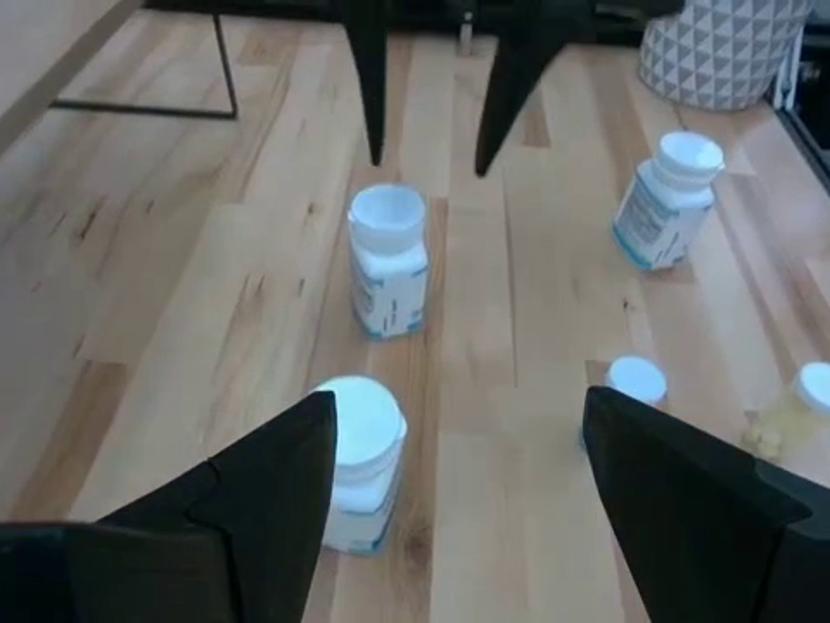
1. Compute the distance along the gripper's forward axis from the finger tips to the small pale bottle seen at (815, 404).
5 inches
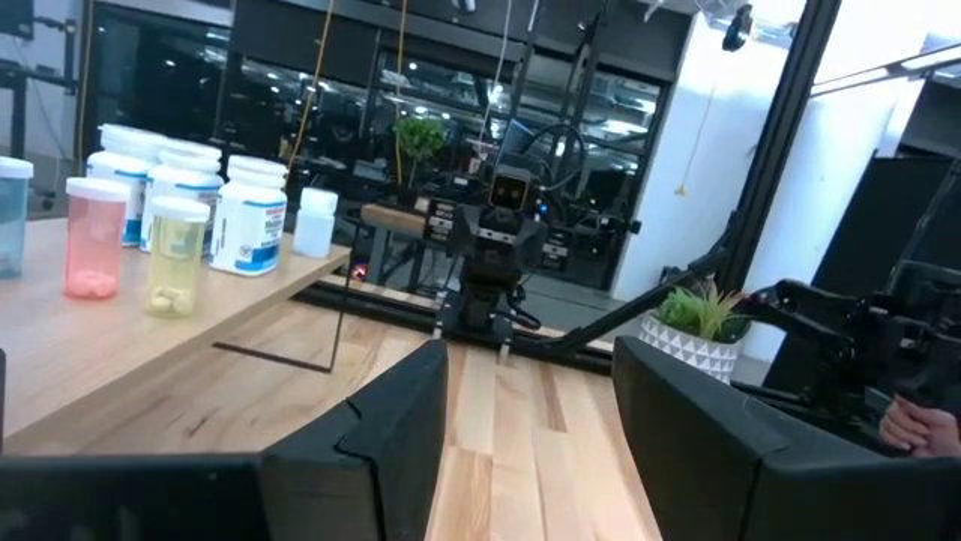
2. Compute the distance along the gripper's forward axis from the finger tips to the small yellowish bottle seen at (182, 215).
6 inches
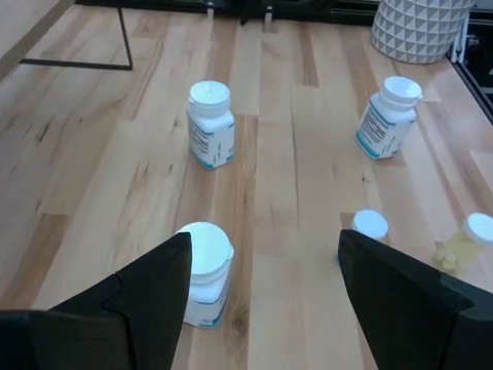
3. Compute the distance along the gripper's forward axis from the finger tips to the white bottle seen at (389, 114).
10 inches
